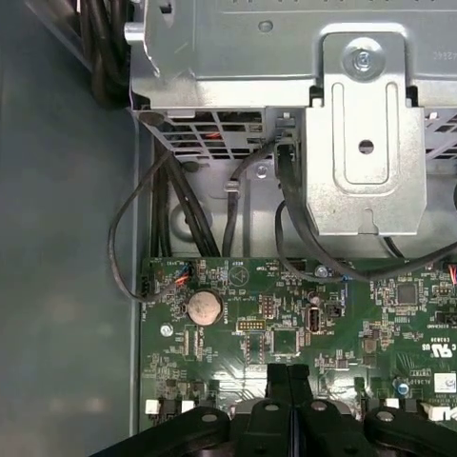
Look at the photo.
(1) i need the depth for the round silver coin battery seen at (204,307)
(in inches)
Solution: 8.8 in
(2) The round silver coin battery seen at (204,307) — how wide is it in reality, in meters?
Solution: 0.022 m
